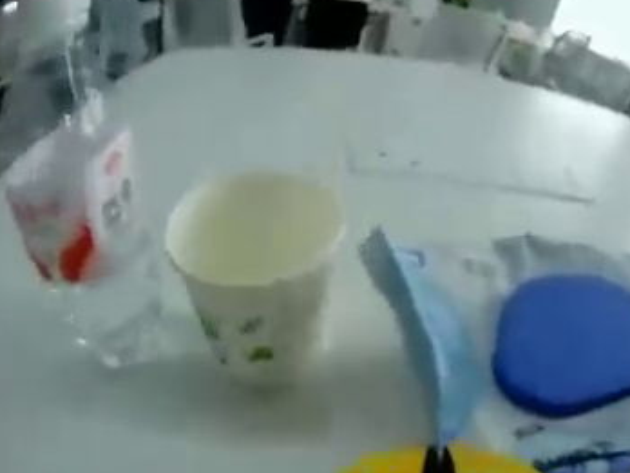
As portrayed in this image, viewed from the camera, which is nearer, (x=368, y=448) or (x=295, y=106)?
(x=368, y=448)

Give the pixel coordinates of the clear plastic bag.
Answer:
[563, 357]

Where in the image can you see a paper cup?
(261, 272)

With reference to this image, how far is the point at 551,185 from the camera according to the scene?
0.357 meters

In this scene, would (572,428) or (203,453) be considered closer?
(572,428)

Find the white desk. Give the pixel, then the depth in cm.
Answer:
(439, 129), 45.2 cm

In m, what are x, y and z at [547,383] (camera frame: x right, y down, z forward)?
(0.088, 0.057, 0.122)

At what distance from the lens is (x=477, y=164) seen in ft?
1.243

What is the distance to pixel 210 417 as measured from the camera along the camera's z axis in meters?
0.161

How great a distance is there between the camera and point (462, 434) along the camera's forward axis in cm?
11.0

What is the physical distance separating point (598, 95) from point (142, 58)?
3138 millimetres

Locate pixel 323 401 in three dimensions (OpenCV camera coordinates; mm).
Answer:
(1, 76, 168)

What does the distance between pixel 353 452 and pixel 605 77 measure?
8.775ft

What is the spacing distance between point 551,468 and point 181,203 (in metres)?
0.176

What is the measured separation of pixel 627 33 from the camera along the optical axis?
216.4 cm

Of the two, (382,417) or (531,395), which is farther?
(382,417)

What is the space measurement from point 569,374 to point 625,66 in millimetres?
2573

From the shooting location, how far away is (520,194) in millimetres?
336

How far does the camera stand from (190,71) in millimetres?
652

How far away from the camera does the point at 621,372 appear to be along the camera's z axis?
118 millimetres
